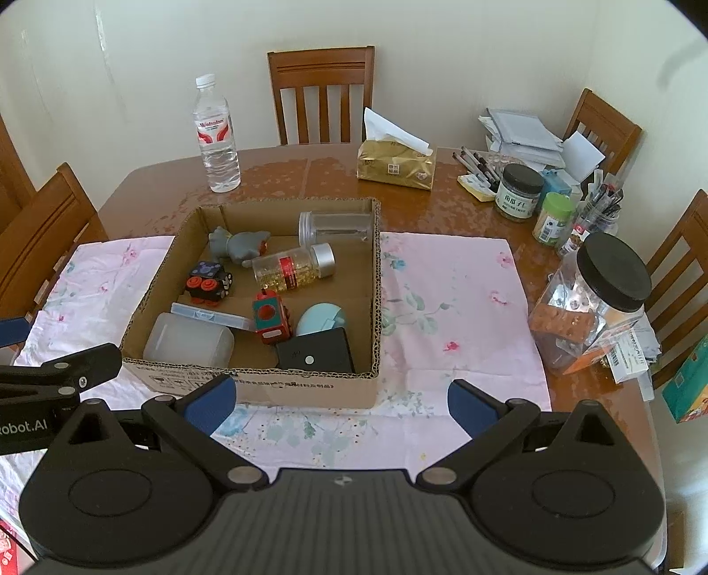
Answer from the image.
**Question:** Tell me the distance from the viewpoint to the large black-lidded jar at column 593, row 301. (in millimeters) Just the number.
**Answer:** 251

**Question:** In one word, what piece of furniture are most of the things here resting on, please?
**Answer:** Table

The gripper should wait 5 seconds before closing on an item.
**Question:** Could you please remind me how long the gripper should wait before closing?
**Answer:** 5 seconds

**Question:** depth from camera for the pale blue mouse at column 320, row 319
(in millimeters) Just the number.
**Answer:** 331

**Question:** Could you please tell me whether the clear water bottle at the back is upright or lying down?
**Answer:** The water bottle is standing upright.

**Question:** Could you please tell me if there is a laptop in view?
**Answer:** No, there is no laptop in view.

